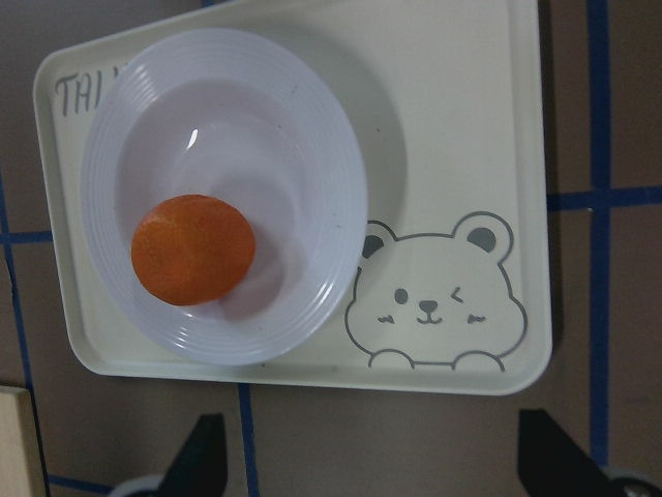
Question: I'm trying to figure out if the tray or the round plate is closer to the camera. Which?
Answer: tray

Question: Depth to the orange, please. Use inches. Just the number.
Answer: 11.4

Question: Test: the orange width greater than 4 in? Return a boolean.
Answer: false

